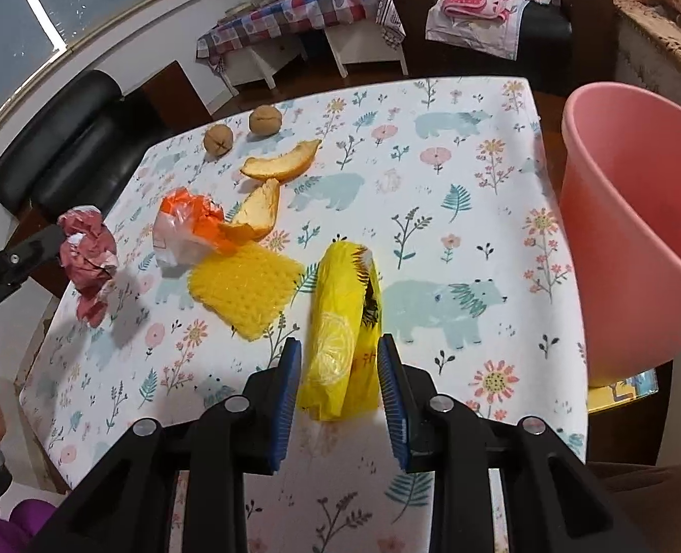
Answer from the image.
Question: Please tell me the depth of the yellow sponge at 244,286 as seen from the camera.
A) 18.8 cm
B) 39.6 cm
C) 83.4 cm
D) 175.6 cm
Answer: A

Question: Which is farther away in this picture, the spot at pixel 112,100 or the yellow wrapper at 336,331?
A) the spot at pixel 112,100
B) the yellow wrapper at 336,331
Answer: A

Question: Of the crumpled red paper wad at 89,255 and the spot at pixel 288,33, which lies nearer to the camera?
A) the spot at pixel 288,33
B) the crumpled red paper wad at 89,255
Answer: B

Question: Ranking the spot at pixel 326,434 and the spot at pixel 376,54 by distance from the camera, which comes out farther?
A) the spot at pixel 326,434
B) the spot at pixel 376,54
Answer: B

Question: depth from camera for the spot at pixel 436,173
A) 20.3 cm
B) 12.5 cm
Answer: A

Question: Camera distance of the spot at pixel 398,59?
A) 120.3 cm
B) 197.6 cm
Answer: A

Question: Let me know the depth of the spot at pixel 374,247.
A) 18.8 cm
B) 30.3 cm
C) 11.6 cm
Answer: A

